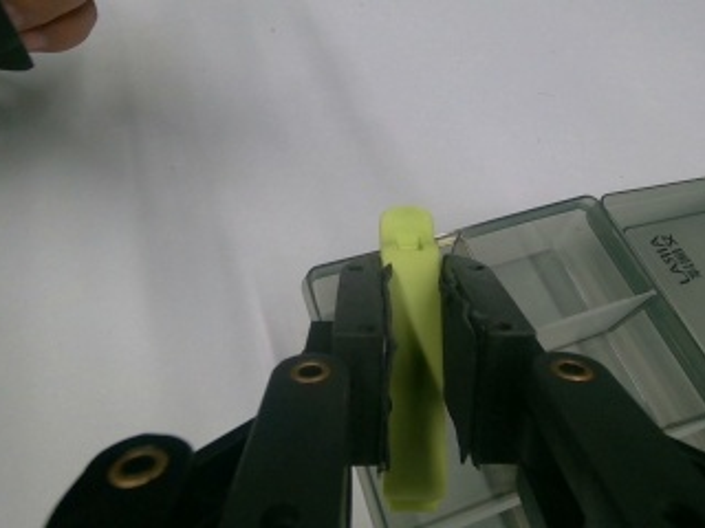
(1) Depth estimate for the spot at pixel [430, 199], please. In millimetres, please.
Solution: 251 mm
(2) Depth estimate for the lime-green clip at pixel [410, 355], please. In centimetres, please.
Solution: 8.7 cm
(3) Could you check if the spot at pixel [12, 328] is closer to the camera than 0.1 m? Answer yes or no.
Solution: No
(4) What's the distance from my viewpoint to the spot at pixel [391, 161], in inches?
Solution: 10.3 in
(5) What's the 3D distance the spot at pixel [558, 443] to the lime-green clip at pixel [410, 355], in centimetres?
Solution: 3.3 cm
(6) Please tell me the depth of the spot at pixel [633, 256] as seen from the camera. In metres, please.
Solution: 0.191 m
